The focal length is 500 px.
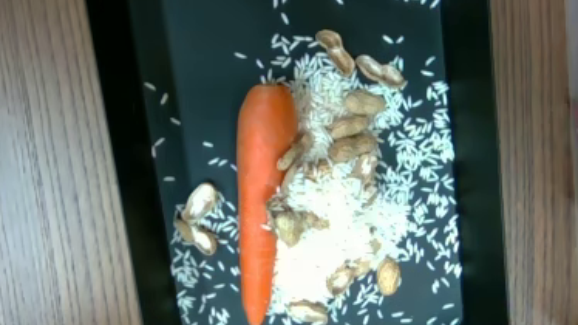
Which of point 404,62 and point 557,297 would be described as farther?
point 557,297

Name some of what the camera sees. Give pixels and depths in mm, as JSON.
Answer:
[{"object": "black tray", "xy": [119, 87], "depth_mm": 271}, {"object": "carrot", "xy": [263, 195], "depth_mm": 260}]

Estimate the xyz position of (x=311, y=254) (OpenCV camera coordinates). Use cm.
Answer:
(1.2, 5.1, 27.8)

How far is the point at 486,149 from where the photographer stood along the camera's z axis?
280mm

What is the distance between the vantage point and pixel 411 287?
11.53 inches

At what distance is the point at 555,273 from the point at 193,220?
0.210 meters

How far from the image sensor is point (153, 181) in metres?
0.283

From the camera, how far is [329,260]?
0.280 meters

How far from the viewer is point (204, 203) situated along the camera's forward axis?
28.3 cm

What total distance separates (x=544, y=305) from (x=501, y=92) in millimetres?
127

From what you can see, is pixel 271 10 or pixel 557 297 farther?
pixel 557 297

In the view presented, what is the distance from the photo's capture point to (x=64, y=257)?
291mm

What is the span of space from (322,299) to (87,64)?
0.189 m

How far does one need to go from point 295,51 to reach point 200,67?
5.3 centimetres

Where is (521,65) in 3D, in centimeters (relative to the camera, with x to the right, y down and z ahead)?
(12.6, -5.2, 28.2)

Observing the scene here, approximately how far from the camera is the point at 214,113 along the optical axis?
0.280 m

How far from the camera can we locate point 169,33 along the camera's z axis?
0.901ft
